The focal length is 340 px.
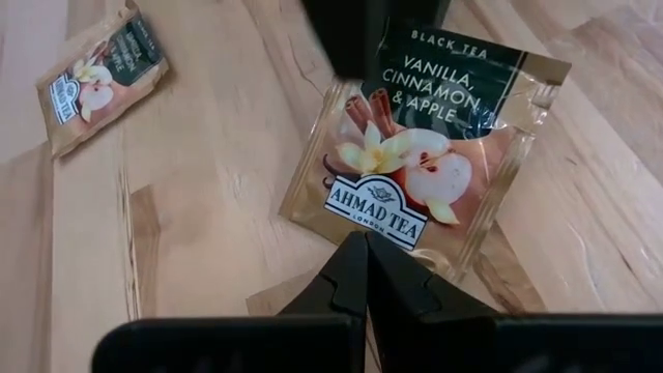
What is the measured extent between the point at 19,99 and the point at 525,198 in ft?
0.721

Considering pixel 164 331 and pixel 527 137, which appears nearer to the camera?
pixel 164 331

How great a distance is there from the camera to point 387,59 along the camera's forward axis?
10.6cm

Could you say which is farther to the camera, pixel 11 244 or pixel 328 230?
pixel 11 244

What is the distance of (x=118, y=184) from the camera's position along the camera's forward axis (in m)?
0.131

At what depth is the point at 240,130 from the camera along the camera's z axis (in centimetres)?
12.5

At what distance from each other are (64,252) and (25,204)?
34 mm

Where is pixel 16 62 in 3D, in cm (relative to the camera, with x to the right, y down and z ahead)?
(-16.1, -6.2, 16.8)

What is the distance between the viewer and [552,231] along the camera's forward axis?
0.301 feet

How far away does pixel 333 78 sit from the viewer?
0.375 feet

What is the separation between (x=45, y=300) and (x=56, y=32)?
0.431 ft

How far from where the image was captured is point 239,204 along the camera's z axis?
0.115 meters

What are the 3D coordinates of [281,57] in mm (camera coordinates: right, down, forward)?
(-22, -50, 131)

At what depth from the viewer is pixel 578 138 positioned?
9.7cm

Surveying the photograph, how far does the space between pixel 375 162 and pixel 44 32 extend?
0.188m

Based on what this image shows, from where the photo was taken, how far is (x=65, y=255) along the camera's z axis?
127mm

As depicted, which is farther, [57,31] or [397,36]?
[57,31]

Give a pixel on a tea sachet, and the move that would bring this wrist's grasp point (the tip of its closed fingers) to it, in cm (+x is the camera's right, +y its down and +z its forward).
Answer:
[425, 155], offset (1.5, -2.7, -1.1)
